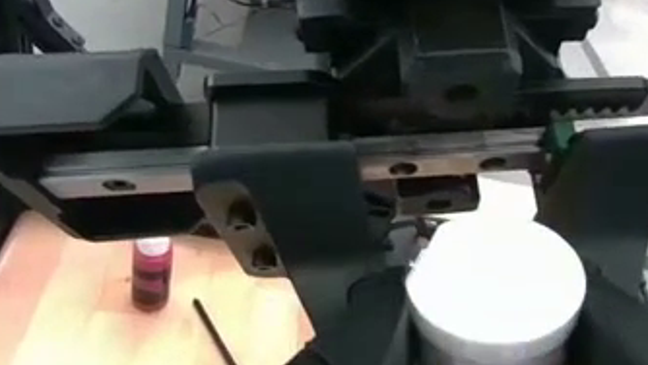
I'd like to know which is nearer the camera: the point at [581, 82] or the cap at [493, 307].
cap at [493, 307]
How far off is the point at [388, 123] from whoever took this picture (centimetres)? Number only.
13.8
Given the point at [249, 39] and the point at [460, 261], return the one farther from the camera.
point at [249, 39]
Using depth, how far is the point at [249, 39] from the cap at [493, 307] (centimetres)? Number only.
216.0
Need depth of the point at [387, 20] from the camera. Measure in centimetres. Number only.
12.6
